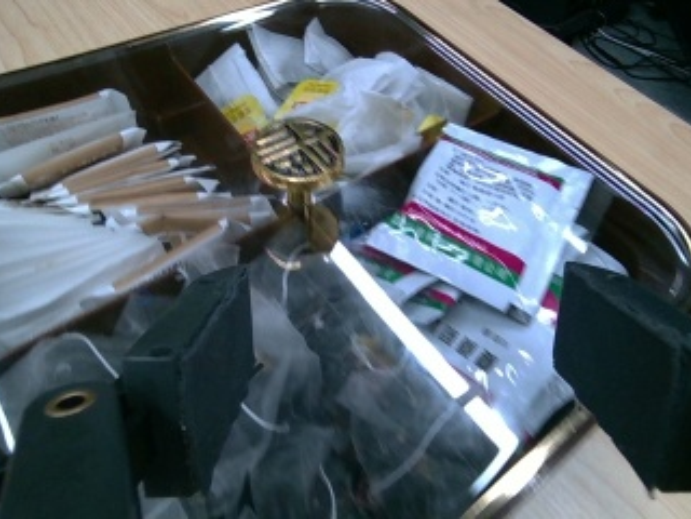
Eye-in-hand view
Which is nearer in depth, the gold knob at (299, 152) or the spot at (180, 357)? the spot at (180, 357)
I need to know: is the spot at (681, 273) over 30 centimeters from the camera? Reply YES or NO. NO
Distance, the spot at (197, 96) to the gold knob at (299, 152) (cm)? 10.0 centimeters
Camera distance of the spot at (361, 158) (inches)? 8.4 inches
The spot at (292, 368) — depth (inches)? 5.9 inches
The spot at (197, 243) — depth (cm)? 17.7 centimeters
